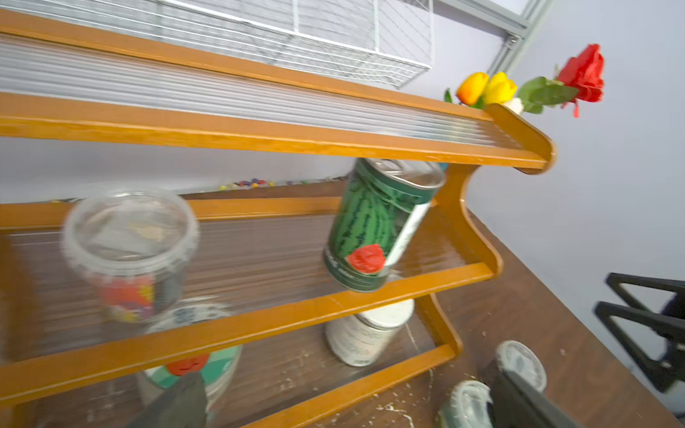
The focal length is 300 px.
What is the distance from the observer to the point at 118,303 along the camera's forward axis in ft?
0.609

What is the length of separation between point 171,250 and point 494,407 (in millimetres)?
181

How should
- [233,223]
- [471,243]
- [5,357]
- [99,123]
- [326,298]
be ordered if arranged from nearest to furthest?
[99,123] < [5,357] < [326,298] < [233,223] < [471,243]

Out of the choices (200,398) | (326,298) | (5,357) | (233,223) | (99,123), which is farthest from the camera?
(233,223)

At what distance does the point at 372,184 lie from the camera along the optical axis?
227mm

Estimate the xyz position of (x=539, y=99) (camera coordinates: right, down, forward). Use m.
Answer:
(0.298, -0.161, 0.449)

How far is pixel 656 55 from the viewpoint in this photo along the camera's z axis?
0.552 metres

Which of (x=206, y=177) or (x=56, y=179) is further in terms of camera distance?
(x=206, y=177)

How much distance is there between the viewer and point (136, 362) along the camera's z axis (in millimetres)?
187

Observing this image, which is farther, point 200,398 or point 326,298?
point 326,298

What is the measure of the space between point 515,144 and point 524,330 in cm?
38.7

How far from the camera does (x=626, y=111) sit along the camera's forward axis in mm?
587

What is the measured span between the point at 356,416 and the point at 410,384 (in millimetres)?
93

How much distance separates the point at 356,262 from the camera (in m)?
0.266

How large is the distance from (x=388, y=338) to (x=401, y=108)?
0.237 meters

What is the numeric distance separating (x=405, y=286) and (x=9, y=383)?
0.947 feet

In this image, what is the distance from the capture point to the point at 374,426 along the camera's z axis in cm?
35.6

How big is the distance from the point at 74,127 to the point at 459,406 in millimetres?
410

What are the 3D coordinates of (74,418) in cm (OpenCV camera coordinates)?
(-24.9, 17.8, 27.4)

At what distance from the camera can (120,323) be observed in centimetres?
20.2

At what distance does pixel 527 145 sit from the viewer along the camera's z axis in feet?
1.107

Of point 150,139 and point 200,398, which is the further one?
point 150,139

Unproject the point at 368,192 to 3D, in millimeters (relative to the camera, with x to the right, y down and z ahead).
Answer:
(20, -15, 232)
